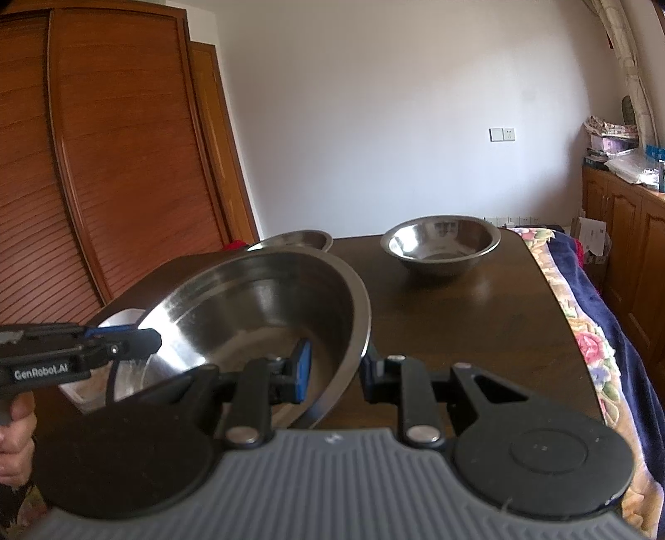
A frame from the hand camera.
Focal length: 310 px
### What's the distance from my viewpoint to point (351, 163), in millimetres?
1923

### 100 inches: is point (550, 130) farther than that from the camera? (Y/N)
N

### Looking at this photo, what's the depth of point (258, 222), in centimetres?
236.7

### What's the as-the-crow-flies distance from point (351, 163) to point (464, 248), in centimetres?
176.0

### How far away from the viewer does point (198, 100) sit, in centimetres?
108.7

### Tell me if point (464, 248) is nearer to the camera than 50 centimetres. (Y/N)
Y

